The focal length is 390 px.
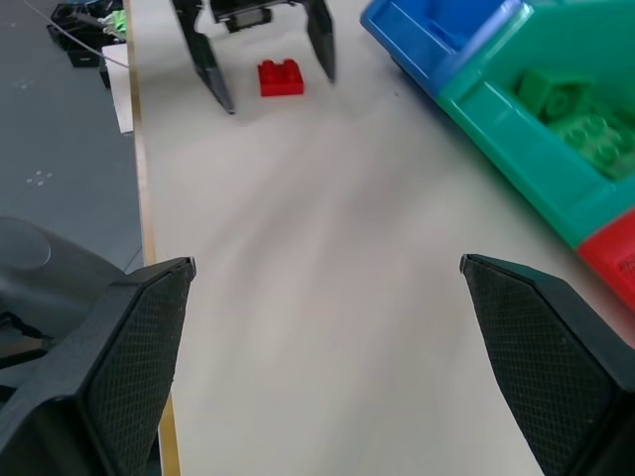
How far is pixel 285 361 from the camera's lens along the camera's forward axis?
16.2 centimetres

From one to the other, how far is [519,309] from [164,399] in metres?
0.074

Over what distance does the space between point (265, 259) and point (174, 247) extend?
4.7 cm

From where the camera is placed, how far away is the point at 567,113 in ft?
0.767

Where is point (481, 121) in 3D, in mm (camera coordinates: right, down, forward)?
(96, -65, 222)

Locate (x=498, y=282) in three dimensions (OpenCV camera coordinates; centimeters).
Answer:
(4.1, 1.0, 8.7)

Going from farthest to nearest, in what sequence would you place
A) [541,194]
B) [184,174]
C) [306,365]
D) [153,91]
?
[153,91] > [184,174] > [541,194] > [306,365]

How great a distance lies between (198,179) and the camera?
23.2 centimetres

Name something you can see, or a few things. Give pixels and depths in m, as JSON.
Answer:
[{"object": "red block", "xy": [281, 76], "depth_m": 0.289}]

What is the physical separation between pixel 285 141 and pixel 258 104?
4.8 centimetres

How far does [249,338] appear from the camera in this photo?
0.552 feet

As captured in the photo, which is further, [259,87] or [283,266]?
[259,87]

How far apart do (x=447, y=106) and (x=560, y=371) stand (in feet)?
0.666

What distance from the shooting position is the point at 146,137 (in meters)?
0.257

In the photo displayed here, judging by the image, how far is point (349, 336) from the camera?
0.169m

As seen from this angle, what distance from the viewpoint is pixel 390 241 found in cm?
20.3

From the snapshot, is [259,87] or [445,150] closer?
[445,150]

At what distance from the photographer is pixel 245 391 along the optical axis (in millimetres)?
154
